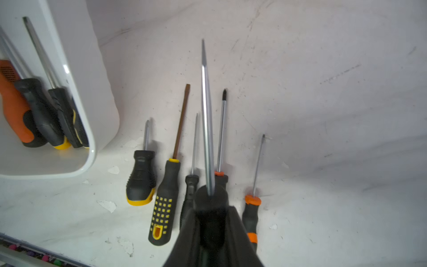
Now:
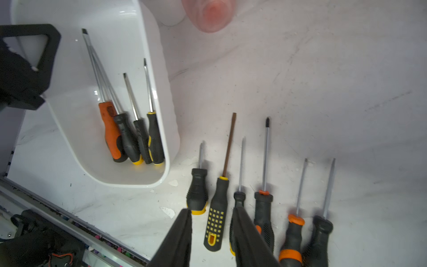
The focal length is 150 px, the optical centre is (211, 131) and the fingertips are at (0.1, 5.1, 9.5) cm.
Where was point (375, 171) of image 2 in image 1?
[326, 145]
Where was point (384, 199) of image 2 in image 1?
[332, 172]
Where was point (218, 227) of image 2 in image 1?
[165, 217]
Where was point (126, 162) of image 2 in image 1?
[44, 147]
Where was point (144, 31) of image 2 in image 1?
out of view
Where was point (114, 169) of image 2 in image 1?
[25, 157]
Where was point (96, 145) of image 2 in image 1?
out of view
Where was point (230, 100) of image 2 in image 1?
[184, 68]
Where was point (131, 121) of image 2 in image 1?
[46, 90]
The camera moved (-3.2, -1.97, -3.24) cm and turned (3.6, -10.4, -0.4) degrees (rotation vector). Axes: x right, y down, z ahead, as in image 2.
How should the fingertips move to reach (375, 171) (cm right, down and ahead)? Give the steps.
Match in image 1: (326, 145)
Lens distortion: small, but non-square pixels can throw off triangulation
Depth by eye ≈ 19.0 cm
Right of the camera ≈ 20.9 cm
Down from the camera ≈ 4.8 cm
From the fingertips = (right, down, depth) − fingertips = (20.9, 4.8, 19.0) − (0.1, 5.1, 9.5) = (20.8, -0.3, 9.5) cm
Between the fingers? no
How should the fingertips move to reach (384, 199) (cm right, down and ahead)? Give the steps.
Match in image 1: (332, 172)
Lens distortion: small
Corrected for the turn = (332, 172) rotated by (-3.6, 10.4, 0.4) degrees = (389, 193)
Disparity in y = 193 − 199 = -6 px, too small to triangulate
Depth by eye ≈ 18.5 cm
Right of the camera ≈ 21.5 cm
Down from the camera ≈ 7.8 cm
From the fingertips = (right, down, depth) − fingertips = (21.5, 7.8, 18.5) − (0.1, 5.1, 9.5) = (21.4, 2.7, 9.0) cm
Between the fingers? no
